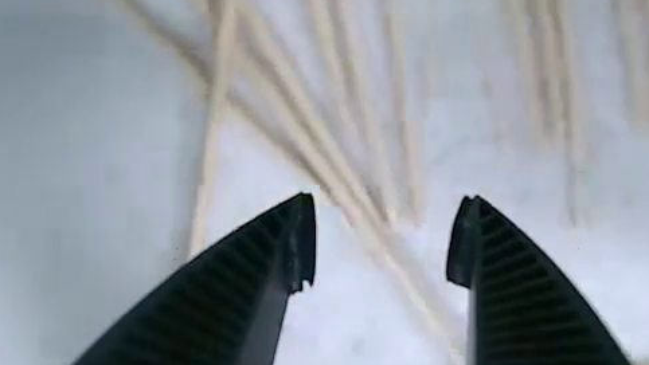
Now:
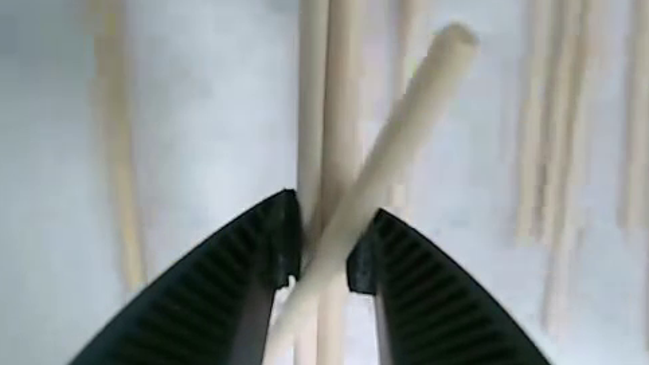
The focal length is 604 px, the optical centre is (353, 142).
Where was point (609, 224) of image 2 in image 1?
[617, 120]
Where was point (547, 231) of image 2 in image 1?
[557, 136]
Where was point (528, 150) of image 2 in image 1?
[524, 63]
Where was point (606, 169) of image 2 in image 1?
[604, 67]
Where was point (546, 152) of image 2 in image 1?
[541, 61]
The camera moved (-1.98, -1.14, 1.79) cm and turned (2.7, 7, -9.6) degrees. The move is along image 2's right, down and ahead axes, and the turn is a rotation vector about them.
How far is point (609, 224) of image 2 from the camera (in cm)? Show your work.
Same point in image 1: (617, 120)
Lens distortion: small
Without the rotation = (617, 120) rotated by (-2.7, -7, 9.6) degrees = (531, 185)
Parallax in x = 531 - 609 = -78 px
Pixels from centre = 531 - 353 = 178 px
Depth = (focal length * move right - pixels from centre * move ahead) / parallax = (604 * (-1.98) - 178 * 1.79) / (-78) = (-1195.92 - 318.62) / (-78) = -1514.54 / (-78) = 19.4 cm
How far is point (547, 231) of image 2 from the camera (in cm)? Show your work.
Same point in image 1: (557, 136)
Lens distortion: small
Without the rotation = (557, 136) rotated by (-2.7, -7, 9.6) degrees = (474, 191)
Parallax in x = 474 - 547 = -73 px
Pixels from centre = 474 - 353 = 121 px
Depth = (focal length * move right - pixels from centre * move ahead) / parallax = (604 * (-1.98) - 121 * 1.79) / (-73) = (-1195.92 - 216.59) / (-73) = -1412.51 / (-73) = 19.3 cm
